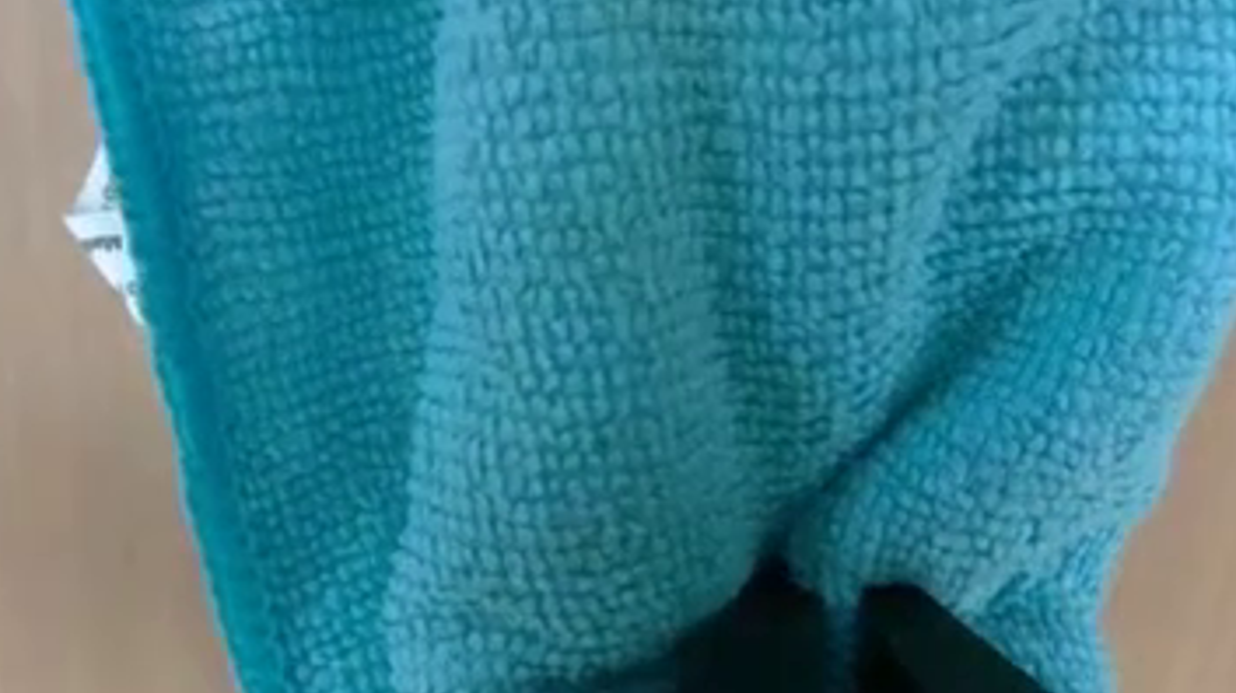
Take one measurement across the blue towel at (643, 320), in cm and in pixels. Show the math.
Physical size ≈ 9.5 cm
Endpoints: (141, 320), (1234, 320)
Size in pixels = 1234 - 141 = 1093 px
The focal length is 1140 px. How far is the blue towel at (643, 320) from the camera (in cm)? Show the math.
Distance = focal length × physical size / size in pixels = 1140 × 9.5 / 1093 = 9.9 cm
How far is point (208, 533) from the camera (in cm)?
9.8
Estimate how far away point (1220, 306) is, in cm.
10.1
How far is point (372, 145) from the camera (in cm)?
9.5
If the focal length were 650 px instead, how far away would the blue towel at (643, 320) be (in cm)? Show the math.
Distance = focal length × physical size / size in pixels = 650 × 9.5 / 1093 = 5.6 cm
